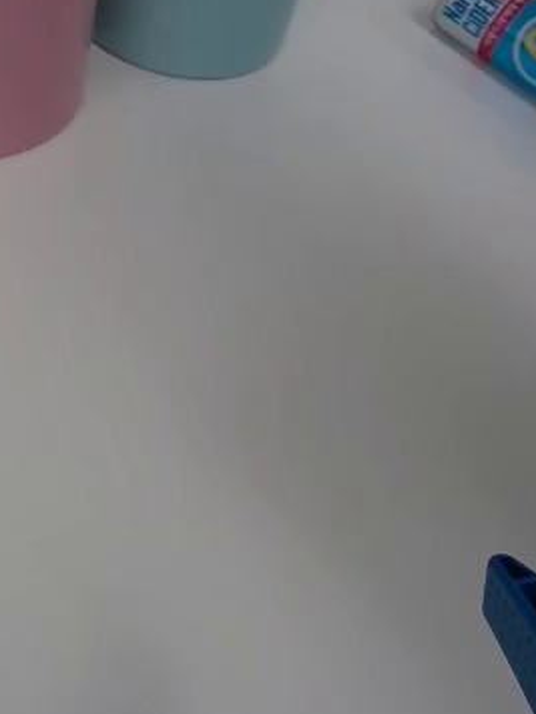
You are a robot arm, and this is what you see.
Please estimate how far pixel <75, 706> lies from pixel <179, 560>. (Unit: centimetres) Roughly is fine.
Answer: 7 cm
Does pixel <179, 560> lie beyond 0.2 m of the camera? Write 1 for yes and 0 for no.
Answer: 1
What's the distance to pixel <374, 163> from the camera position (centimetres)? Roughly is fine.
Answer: 48 cm
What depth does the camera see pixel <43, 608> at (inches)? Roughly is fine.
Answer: 11 in
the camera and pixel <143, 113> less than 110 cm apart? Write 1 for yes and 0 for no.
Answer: 1
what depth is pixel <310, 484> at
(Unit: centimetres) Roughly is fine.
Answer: 35 cm
